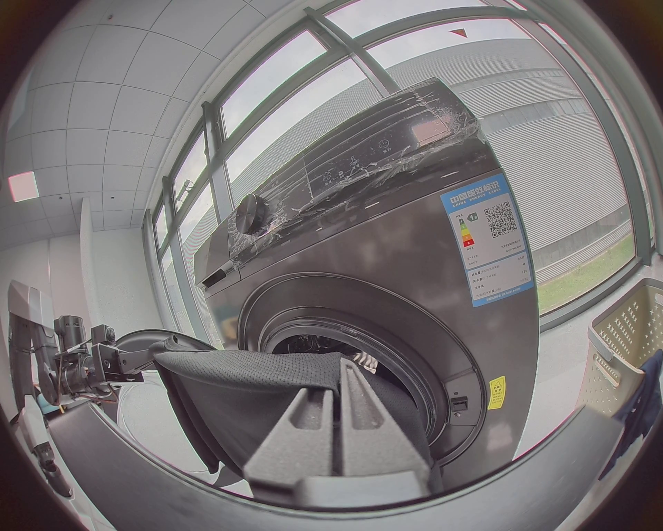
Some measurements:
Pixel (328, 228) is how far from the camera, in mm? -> 197
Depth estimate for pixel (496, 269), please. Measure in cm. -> 13
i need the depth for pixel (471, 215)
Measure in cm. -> 13
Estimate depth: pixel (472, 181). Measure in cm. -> 13
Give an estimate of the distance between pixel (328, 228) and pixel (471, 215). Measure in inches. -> 6
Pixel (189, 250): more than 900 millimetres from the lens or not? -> Yes
